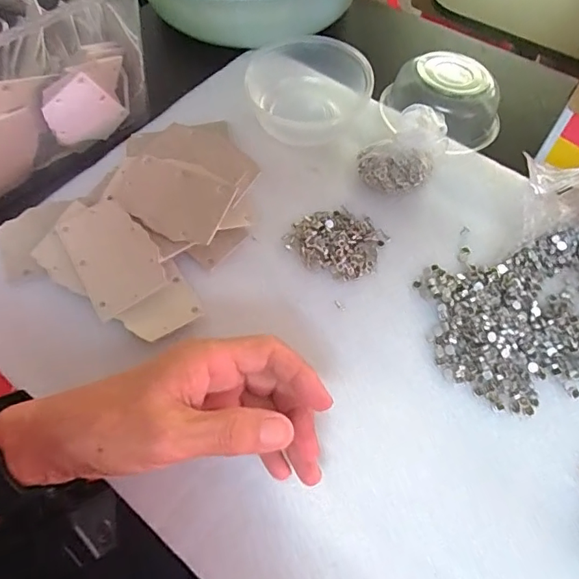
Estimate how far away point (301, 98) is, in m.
0.424
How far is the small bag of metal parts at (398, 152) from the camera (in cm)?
41.1
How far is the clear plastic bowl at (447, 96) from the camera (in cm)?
45.3
